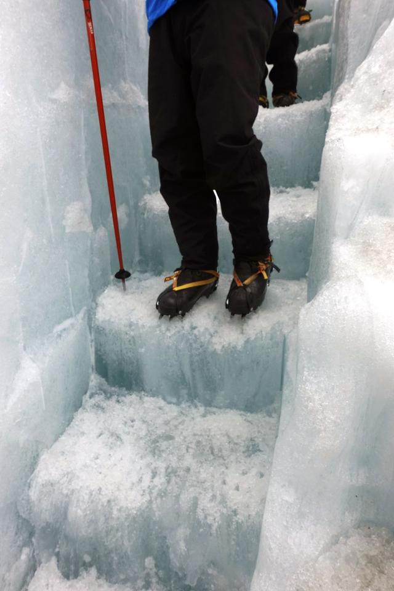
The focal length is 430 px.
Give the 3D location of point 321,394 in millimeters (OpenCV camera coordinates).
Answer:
(220, 176, 759)

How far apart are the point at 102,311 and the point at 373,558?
93 centimetres

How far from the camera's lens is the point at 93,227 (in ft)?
4.39

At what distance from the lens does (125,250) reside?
1.57m

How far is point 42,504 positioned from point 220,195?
88cm

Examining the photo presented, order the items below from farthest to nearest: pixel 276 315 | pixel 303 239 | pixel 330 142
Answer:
pixel 303 239 > pixel 276 315 > pixel 330 142

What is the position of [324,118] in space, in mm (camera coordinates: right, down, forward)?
(490, -680, 1647)

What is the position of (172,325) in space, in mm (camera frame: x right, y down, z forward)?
(-70, 87, 1227)

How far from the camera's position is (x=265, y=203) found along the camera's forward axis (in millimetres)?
1132

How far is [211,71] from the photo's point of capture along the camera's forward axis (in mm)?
965

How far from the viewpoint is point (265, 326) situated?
3.81ft

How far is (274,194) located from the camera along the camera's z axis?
169 cm

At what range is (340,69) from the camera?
123 centimetres

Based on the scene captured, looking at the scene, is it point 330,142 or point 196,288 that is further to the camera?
point 196,288

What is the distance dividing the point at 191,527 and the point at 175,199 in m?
0.84

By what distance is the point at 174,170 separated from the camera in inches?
46.1

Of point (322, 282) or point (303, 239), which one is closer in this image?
point (322, 282)

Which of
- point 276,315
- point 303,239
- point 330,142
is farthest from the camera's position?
point 303,239

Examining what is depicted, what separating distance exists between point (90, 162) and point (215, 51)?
1.70ft

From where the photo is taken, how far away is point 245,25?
96cm

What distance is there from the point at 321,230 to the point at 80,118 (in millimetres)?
755

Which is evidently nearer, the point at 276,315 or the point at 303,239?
the point at 276,315

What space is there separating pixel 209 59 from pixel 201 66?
23 millimetres
